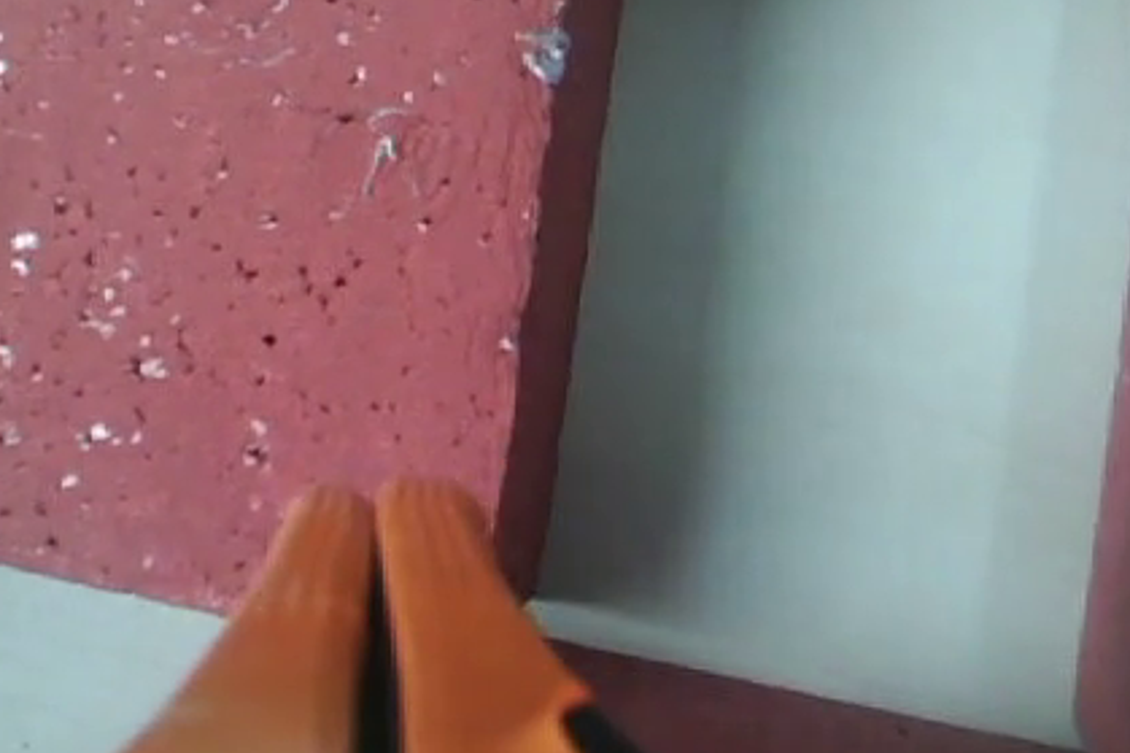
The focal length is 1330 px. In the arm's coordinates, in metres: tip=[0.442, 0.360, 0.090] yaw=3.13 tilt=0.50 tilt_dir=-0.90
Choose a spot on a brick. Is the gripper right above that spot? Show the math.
Brick: pixel (52, 163)
Where the gripper would land: (533, 474)
Offset right in the picture ~ -0.073 m
Offset up in the picture ~ 0.043 m
Picture right, in the arm's axes = (cos(yaw), sin(yaw)) = (cos(3.13), sin(3.13)) = (-1.000, 0.012)
Picture up, in the arm's axes = (-sin(yaw), cos(yaw)) = (-0.012, -1.000)
Move = offset right * picture right + offset up * picture up = -0.073 * (-1.000, 0.012) + 0.043 * (-0.012, -1.000) = (0.072, -0.044) m
New position = tip + move = (0.442, 0.360) + (0.072, -0.044) = (0.514, 0.316) m
Length of the move = sqrt(0.072**2 + (-0.044)**2) = 0.084 m
Lined up (within 0.02 m)? 0.084 >= 0.02, so no
